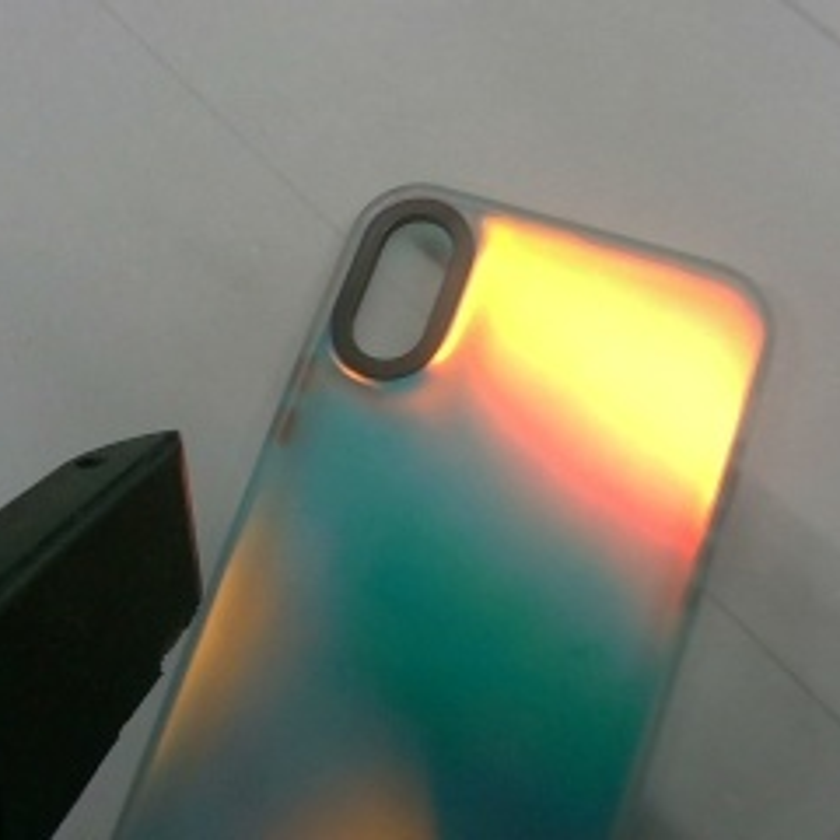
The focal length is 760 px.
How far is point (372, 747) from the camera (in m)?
0.126
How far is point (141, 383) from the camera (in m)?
0.140
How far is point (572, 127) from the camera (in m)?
0.142
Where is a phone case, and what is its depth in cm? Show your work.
Location: (495, 579)
Opposite edges: (247, 491), (682, 646)
Size in pixels = sqrt((682 - 247)^2 + (646 - 491)^2) = 462 px
Physical size ≈ 7.9 cm
Distance from the camera = focal length * physical size / size in pixels = 760 * 7.9 / 462 = 13.0 cm
